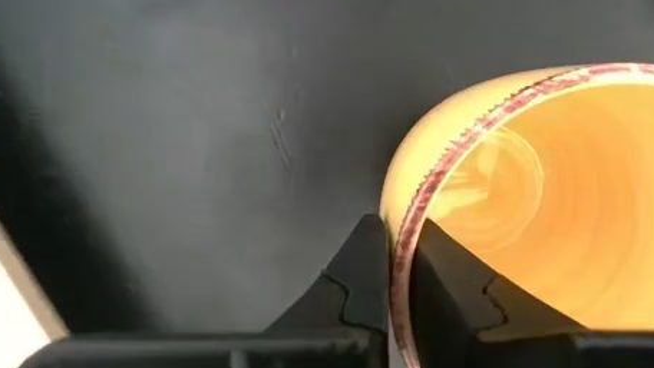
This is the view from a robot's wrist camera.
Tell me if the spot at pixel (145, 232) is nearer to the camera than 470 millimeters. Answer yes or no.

yes

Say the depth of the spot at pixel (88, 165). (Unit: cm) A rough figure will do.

22 centimeters

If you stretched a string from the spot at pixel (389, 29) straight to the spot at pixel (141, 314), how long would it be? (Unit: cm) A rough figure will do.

18 centimeters

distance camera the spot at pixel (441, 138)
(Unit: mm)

99 millimeters

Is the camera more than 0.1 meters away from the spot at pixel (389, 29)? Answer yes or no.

yes

